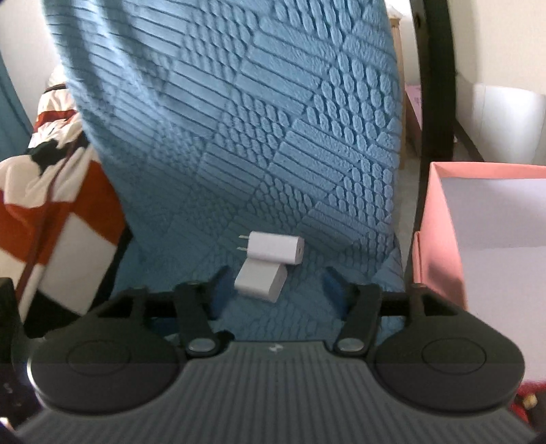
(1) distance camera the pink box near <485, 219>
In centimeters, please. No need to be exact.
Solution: 19 cm.
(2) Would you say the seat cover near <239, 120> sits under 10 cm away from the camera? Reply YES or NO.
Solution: NO.
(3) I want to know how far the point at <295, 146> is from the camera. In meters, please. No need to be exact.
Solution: 0.22 m.
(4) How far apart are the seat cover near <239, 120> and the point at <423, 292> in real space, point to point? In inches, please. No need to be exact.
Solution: 8 in.
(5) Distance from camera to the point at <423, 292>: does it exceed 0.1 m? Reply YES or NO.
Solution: NO.
